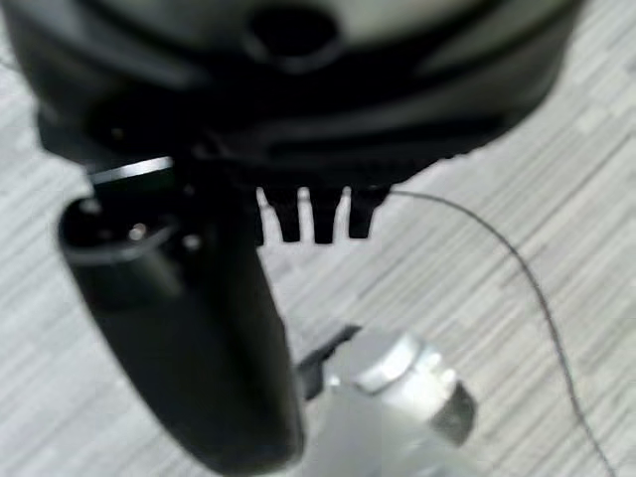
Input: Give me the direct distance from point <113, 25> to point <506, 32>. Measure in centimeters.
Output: About 5.4 cm, straight-line.
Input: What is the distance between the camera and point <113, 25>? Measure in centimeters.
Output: 3.9 cm, roughly.
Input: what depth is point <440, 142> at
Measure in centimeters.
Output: Estimated at 5.7 cm.
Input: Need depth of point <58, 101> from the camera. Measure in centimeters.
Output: Roughly 4.5 cm.
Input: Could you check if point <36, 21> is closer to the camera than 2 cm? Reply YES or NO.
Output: NO
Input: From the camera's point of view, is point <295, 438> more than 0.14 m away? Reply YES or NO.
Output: NO
